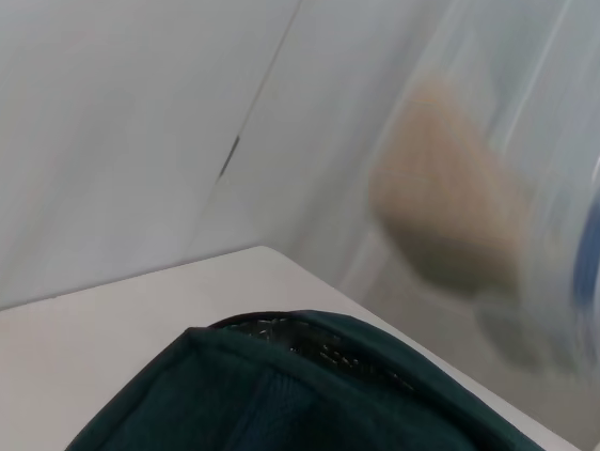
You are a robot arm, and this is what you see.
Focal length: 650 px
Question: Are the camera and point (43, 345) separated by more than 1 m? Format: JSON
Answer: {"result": false}

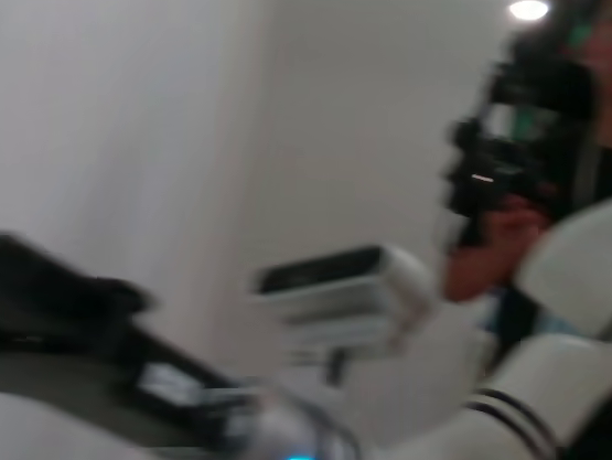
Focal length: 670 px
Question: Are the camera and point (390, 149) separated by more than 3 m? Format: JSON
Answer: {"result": false}

